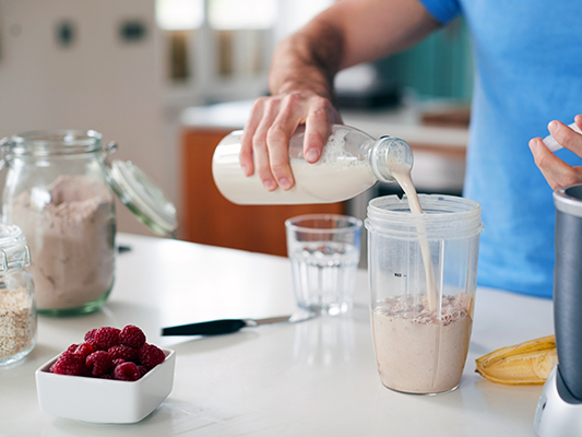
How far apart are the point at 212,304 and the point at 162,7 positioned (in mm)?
3397

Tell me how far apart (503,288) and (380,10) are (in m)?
0.59

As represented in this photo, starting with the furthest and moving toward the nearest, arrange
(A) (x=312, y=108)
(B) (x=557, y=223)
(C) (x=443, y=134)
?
(C) (x=443, y=134) > (A) (x=312, y=108) > (B) (x=557, y=223)

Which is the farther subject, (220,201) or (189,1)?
(189,1)

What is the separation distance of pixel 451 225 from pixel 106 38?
3.30 m

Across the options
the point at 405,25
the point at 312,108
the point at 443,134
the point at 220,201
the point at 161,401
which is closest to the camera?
the point at 161,401

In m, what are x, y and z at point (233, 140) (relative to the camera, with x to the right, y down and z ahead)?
(-0.08, -0.11, 0.95)

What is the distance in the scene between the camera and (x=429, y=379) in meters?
0.74

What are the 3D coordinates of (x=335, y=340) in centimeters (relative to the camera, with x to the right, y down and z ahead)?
(6, 16, 92)

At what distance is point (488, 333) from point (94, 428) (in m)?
0.53

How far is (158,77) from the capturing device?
3944 mm

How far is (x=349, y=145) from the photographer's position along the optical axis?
85cm

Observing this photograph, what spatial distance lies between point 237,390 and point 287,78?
2.02 ft

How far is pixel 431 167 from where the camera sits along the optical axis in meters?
2.71

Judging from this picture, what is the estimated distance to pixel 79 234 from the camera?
0.98 metres

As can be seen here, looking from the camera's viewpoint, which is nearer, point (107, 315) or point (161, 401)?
point (161, 401)

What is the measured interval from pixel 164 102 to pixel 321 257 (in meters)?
3.14

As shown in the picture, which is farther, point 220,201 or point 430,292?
point 220,201

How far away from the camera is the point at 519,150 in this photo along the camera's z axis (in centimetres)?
129

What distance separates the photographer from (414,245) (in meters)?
0.73

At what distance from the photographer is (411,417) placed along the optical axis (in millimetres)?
700

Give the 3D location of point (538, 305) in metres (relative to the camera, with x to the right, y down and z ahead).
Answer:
(0.38, 0.13, 1.06)

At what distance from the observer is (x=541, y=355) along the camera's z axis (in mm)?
768
